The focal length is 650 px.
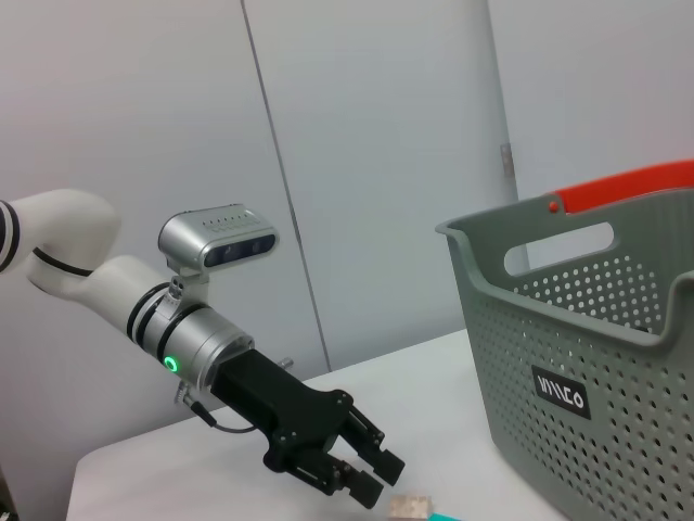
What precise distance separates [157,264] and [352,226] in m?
0.251

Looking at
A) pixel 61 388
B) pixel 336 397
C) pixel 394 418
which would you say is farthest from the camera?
pixel 61 388

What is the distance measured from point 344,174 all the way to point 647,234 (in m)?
0.386

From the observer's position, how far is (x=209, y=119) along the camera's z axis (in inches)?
31.41

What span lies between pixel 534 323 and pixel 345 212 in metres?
0.477

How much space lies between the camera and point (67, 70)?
750mm

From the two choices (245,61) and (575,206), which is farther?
(245,61)

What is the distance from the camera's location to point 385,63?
2.745 feet

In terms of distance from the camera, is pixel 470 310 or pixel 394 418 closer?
pixel 470 310

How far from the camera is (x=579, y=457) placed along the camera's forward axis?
1.337 feet

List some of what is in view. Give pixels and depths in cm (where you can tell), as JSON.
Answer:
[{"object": "small white block", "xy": [411, 506]}, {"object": "grey storage bin", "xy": [607, 359], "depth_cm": 34.8}]

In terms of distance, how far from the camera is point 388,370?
0.803 metres

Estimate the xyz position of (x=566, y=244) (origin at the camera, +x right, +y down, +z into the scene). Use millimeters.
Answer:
(274, -23, 848)

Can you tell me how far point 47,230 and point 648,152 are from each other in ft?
1.807

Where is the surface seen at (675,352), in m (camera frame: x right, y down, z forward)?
(0.146, 0.041, 0.301)

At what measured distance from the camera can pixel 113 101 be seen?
767 millimetres

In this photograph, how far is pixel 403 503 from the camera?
1.716 ft

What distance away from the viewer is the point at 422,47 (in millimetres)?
843
